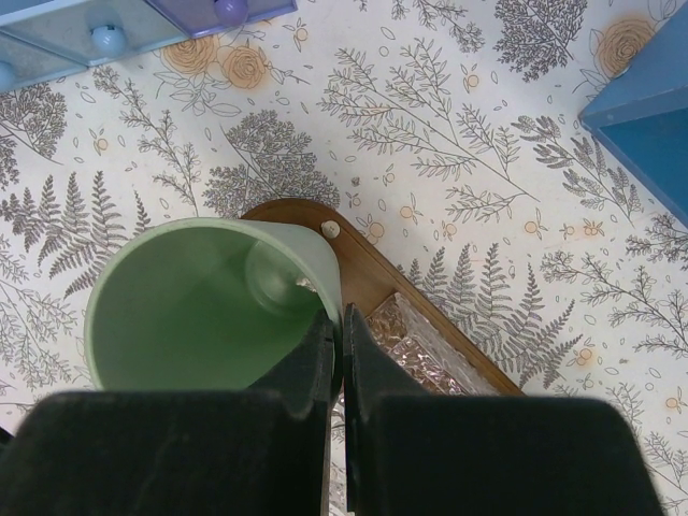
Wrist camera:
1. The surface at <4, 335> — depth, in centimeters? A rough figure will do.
It's 33 cm away.
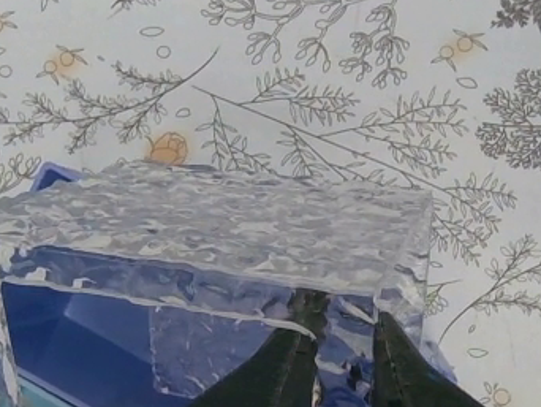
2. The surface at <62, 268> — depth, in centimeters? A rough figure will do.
It's 16 cm away.
